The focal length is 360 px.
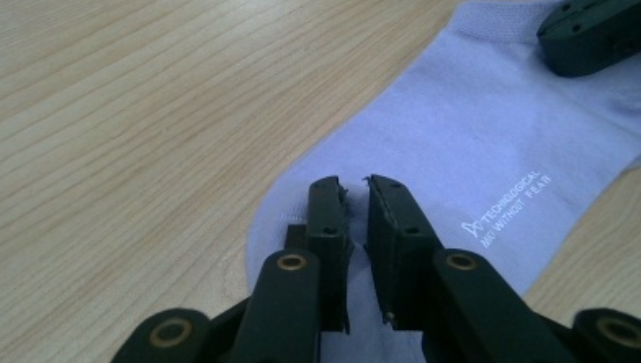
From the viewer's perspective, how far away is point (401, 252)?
0.073m

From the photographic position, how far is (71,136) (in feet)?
0.444

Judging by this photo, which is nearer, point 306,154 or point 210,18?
point 306,154

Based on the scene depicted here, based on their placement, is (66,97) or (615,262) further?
(66,97)

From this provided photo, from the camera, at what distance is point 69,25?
0.159m

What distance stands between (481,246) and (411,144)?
4.0 cm

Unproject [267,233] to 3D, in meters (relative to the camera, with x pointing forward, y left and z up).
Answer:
(0.107, 0.016, -0.016)

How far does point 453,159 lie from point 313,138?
52 mm

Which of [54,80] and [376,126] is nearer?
[376,126]

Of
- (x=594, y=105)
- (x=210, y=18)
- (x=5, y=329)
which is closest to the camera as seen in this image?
(x=5, y=329)

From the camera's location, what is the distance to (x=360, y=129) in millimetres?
126

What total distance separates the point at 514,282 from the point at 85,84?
0.173 meters

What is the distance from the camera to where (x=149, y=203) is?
0.125 metres

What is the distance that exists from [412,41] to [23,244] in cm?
17.2

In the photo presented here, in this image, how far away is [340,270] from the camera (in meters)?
0.077

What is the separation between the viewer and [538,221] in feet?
0.352

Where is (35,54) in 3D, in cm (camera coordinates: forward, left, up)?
(15.2, 12.3, 5.5)

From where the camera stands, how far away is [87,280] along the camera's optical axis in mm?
113

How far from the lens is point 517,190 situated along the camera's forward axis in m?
0.112

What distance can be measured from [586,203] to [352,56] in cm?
10.5

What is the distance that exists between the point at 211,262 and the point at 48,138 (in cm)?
8.3

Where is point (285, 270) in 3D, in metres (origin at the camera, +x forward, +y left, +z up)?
(0.068, 0.007, -0.017)

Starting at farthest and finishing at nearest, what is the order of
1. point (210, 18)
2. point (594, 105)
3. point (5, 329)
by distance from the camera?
point (210, 18) > point (594, 105) > point (5, 329)
